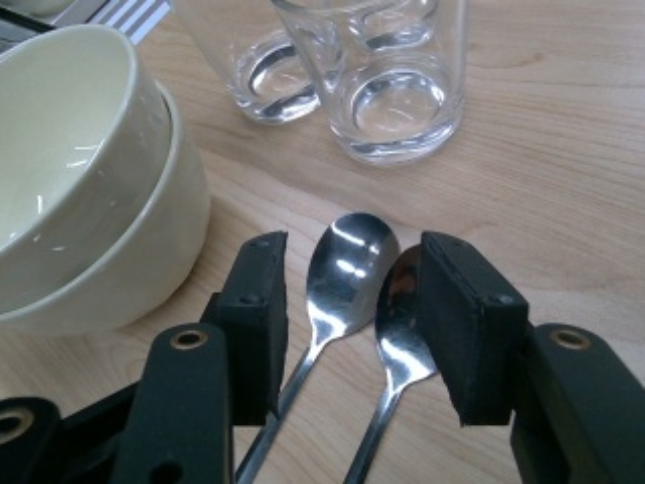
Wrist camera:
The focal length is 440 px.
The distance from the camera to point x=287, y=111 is 0.240 m.
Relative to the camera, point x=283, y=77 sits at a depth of 0.241 m.
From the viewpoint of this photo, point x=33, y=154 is 0.203 m away.
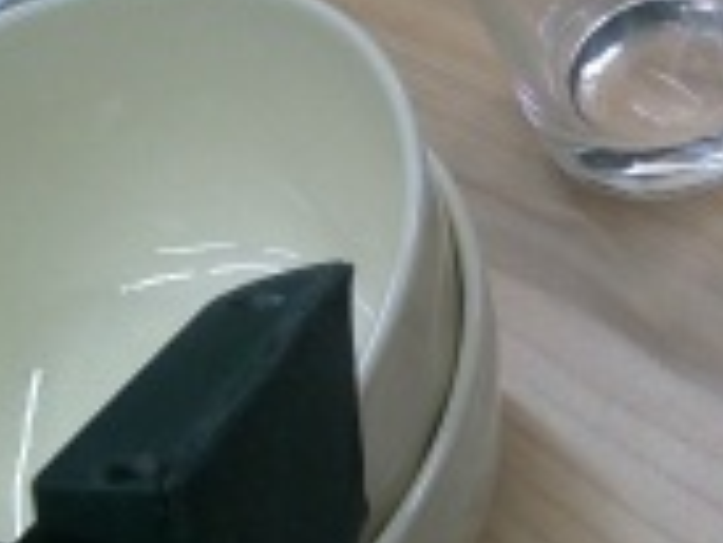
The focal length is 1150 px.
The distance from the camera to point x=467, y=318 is 0.170 m.
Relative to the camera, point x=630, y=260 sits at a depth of 0.240 m.
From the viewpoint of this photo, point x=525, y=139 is 0.269 m away.
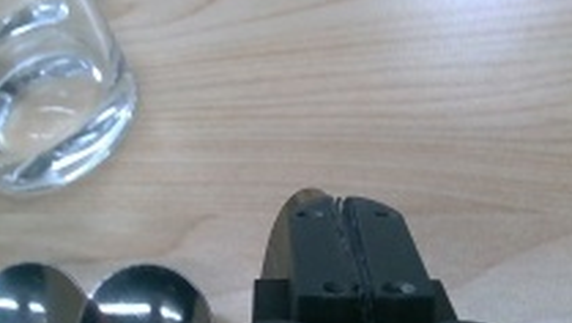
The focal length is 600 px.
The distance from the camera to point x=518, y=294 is 0.141 m.
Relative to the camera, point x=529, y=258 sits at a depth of 0.145 m.
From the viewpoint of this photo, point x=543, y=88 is 0.174 m away.
